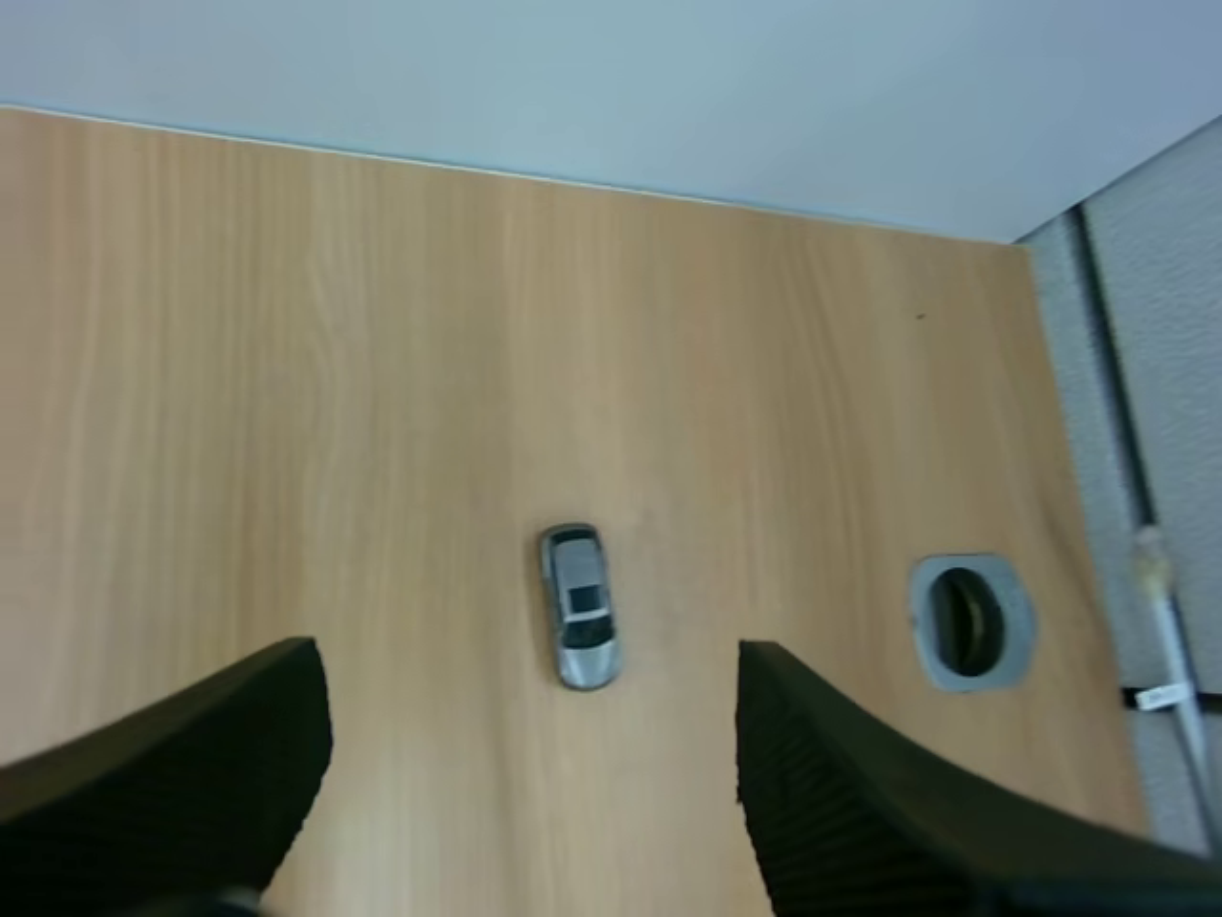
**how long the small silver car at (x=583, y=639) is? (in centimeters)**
~6.7 cm

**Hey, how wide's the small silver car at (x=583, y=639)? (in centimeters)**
~2.4 cm

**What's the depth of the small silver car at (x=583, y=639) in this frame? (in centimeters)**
~29.7 cm

